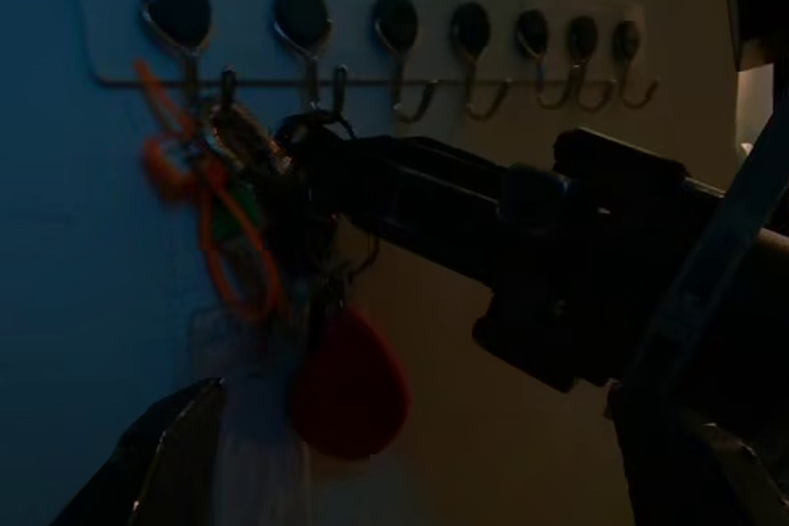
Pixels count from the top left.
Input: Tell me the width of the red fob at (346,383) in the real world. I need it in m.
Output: I'd estimate 0.037 m.
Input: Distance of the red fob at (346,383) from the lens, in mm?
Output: 194 mm, roughly.
